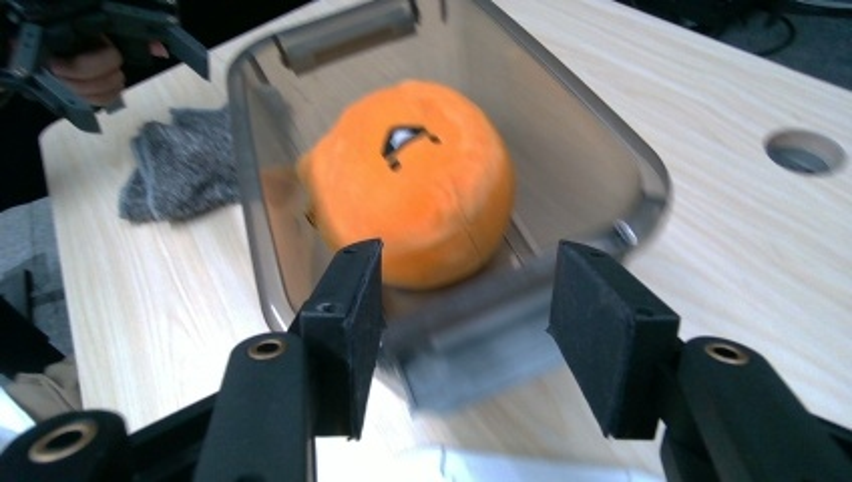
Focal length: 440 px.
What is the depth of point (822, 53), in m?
1.380
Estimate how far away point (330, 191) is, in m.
0.240
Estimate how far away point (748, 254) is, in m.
0.281
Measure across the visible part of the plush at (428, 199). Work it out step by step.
Physical size ≈ 12.1 cm
Endpoints: (342, 113), (488, 260)
Apparent size = √((488 − 342)² + (260 − 113)²) = 207 px
